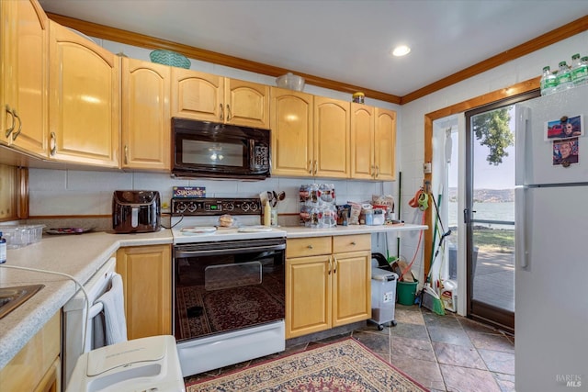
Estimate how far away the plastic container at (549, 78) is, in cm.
159.2
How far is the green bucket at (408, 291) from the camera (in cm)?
287.3
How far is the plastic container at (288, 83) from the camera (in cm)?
237.5
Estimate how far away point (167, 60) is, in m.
1.95
